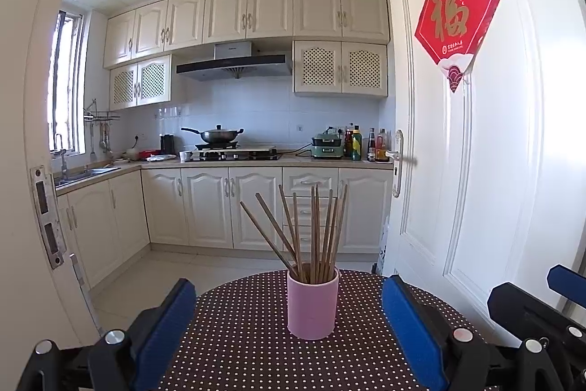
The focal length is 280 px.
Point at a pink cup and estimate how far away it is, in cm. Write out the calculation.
Pixel: (312, 309)
Opposite edges: (287, 306), (336, 308)
Size in pixels = sqrt((336 - 287)^2 + (308 - 306)^2) = 49 px
True size: about 7.6 cm
Distance from the camera = focal length * true size / size in pixels = 280 * 7.6 / 49 = 43.4 cm
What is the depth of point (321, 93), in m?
2.066
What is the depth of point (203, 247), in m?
2.213
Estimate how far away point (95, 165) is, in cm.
204.7
